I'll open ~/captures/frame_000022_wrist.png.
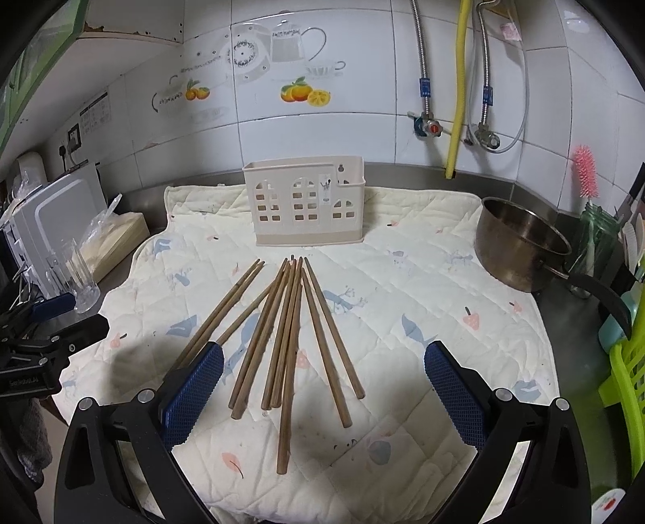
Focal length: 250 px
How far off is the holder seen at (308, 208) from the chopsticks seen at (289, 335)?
About 21.3cm apart.
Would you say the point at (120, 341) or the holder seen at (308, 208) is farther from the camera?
The holder seen at (308, 208), I'd say.
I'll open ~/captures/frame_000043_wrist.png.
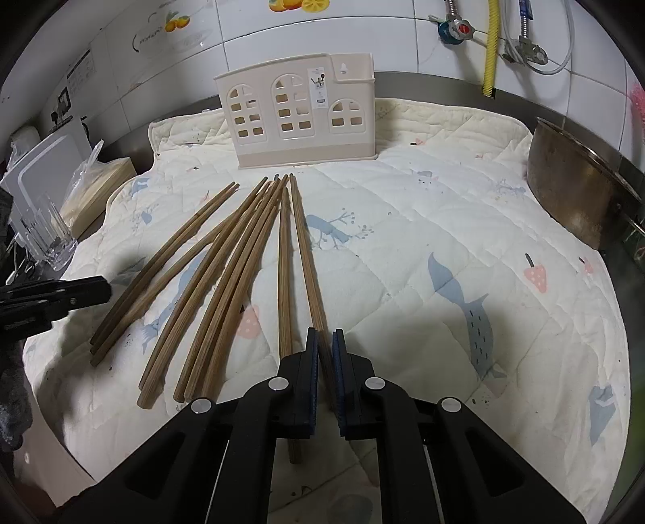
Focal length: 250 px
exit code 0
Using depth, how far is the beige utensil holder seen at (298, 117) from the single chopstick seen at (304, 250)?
It's about 18.4cm.
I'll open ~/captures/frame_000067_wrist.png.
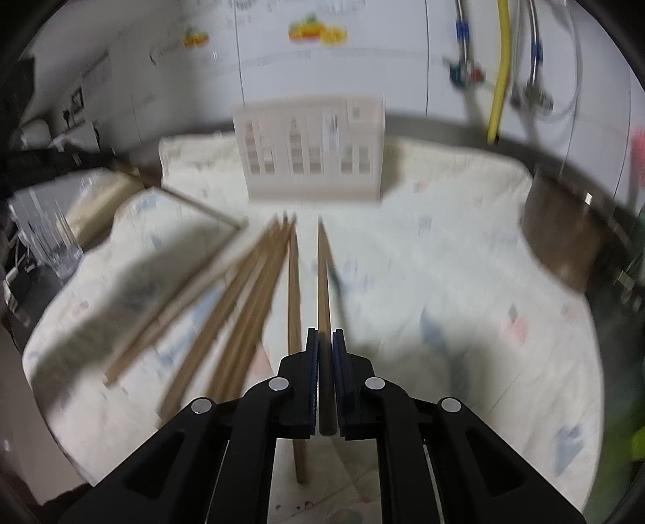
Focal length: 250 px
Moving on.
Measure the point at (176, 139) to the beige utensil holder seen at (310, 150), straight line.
approx 34.1cm
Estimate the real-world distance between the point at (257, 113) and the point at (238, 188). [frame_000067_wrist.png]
That's roughly 16.4cm.
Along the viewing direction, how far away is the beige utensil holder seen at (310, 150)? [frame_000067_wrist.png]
27.6cm from the camera.
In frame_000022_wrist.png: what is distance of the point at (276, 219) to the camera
40.4cm from the camera.
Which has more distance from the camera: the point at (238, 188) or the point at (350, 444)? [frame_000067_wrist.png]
My answer is the point at (238, 188).
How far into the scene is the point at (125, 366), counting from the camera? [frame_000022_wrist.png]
Estimated at 22.4cm.
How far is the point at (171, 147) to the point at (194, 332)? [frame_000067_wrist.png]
43.9cm or so.
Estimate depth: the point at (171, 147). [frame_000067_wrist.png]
Looks like 40.4cm.
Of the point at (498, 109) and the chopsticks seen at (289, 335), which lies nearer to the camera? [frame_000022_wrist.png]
Pretty sure it's the chopsticks seen at (289, 335).
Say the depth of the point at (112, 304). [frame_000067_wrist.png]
Looks like 20.7cm.
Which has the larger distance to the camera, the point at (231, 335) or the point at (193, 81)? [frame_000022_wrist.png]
the point at (193, 81)
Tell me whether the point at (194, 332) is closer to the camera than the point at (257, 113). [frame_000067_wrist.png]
yes
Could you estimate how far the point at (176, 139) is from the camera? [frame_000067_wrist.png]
39.7cm.
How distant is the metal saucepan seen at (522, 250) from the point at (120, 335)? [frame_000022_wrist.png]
It comes to 59.1cm.
